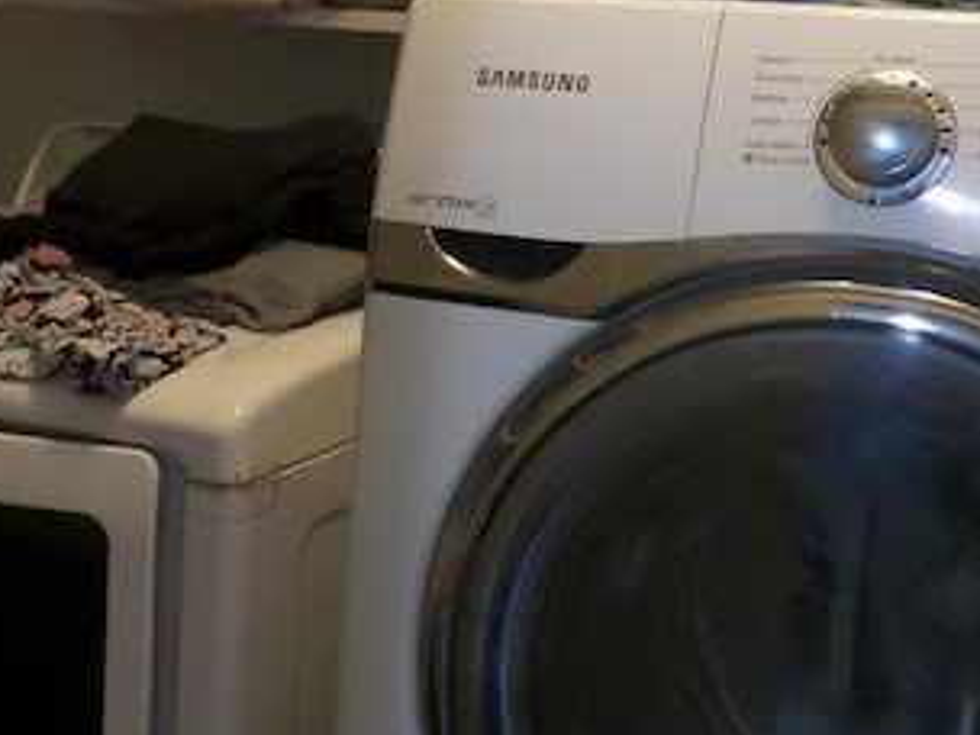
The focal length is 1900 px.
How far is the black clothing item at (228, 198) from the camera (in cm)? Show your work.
Endpoints: (43, 200), (372, 200)
Actual size ≈ 28.1 cm
Apparent size = 372 − 43 = 329 px
Distance = focal length × actual size / apparent size = 1900 × 28.1 / 329 = 162.3 cm
